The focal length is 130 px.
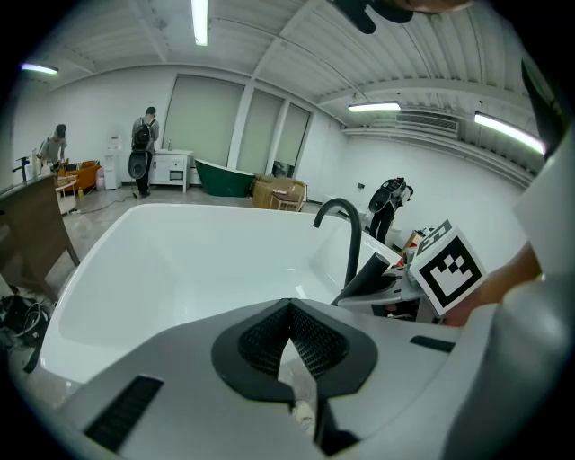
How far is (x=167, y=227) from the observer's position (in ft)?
1.862

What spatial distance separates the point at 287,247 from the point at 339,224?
0.531 meters

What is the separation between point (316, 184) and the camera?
409.4 centimetres

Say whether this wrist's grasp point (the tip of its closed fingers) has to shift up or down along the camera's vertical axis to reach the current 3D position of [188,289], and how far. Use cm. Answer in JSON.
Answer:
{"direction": "down", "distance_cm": 29.1}

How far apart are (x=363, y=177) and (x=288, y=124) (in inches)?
97.65

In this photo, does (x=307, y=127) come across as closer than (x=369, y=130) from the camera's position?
No

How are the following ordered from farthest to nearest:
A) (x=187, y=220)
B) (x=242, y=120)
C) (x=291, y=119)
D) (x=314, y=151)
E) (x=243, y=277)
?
(x=314, y=151)
(x=291, y=119)
(x=242, y=120)
(x=243, y=277)
(x=187, y=220)

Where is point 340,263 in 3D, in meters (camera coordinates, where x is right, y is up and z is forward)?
(0.433, -0.269, 1.054)

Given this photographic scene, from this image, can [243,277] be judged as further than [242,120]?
No

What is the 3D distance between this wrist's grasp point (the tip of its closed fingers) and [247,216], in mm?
726

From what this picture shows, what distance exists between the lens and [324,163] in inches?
149.77

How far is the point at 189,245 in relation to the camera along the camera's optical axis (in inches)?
25.79

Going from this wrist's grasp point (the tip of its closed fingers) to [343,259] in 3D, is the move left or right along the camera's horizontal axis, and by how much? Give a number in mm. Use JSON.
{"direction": "right", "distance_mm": 446}

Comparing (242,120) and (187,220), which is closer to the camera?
(187,220)

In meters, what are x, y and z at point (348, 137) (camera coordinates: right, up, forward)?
(1.917, 3.016, 3.623)

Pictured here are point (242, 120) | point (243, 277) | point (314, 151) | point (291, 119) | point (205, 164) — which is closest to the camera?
point (243, 277)

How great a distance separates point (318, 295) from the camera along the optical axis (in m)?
0.918

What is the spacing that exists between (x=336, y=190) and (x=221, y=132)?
363.5cm

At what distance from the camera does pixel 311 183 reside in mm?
4016

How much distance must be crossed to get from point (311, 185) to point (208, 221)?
3.810 meters

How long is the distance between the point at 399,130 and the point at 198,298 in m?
4.154

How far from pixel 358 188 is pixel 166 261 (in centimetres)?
422.5

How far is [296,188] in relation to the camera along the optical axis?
225.5 centimetres

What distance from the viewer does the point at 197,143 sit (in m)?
2.362

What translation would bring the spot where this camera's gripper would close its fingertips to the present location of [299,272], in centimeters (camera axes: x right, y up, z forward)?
(8.6, -29.2, 97.8)

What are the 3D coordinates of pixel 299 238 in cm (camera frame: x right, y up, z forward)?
(8.7, -5.8, 102.9)

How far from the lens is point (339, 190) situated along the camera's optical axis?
4107mm
